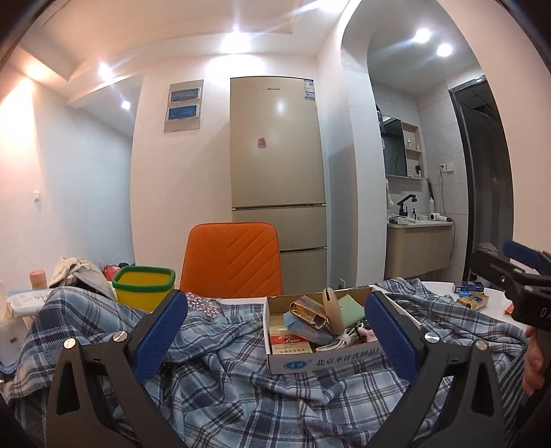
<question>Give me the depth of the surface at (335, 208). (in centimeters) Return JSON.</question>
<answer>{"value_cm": 161.4}</answer>
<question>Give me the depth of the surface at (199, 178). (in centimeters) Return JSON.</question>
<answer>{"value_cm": 153.4}</answer>
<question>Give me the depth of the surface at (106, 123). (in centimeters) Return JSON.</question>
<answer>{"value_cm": 213.9}</answer>
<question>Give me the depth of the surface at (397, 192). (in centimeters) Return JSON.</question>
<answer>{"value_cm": 176.2}</answer>
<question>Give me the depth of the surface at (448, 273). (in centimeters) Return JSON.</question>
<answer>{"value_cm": 152.6}</answer>
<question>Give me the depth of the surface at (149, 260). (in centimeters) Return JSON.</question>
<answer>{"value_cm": 153.9}</answer>
